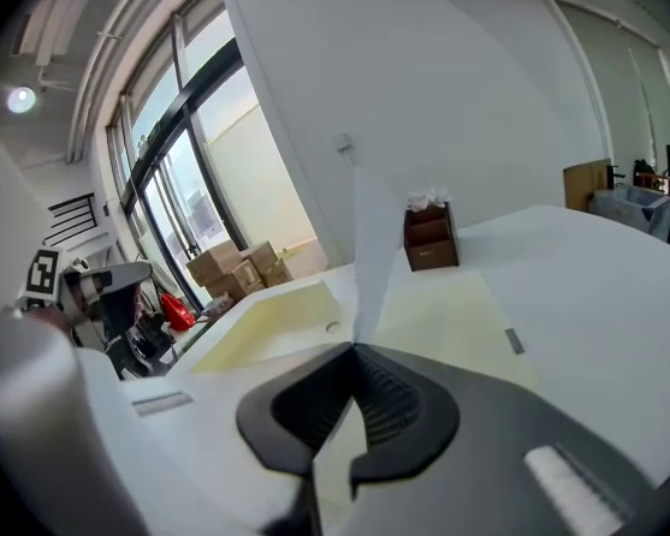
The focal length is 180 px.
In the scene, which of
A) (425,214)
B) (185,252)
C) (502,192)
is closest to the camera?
(425,214)

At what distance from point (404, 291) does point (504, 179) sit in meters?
1.033

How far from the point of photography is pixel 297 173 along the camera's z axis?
0.992 meters

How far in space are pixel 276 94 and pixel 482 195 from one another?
135.5 cm

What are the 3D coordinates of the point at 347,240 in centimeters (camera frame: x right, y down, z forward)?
(7.3, -16.8, 111.3)

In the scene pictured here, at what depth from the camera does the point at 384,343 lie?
239 mm

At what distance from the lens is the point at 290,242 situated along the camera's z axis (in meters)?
1.605

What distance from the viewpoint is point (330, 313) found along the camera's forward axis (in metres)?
0.371

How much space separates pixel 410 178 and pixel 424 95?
1.523 ft

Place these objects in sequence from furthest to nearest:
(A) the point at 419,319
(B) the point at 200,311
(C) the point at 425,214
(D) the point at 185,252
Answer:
1. (B) the point at 200,311
2. (D) the point at 185,252
3. (C) the point at 425,214
4. (A) the point at 419,319

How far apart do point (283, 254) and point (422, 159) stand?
136.7cm

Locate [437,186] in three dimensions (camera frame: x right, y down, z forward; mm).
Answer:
(548, -437, 833)

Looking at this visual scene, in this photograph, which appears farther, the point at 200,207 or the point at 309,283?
the point at 200,207

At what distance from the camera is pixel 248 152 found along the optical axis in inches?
52.31

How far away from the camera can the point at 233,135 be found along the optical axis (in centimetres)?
128.8

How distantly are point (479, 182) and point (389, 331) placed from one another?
102.4cm

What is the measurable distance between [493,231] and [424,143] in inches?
27.31

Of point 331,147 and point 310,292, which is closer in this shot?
point 310,292

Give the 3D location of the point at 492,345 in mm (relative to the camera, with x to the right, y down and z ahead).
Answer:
(167, 88, 148)

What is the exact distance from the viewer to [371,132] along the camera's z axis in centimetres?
80.2

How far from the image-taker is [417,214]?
376 millimetres

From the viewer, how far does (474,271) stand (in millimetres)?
270

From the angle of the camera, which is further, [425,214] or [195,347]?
[195,347]
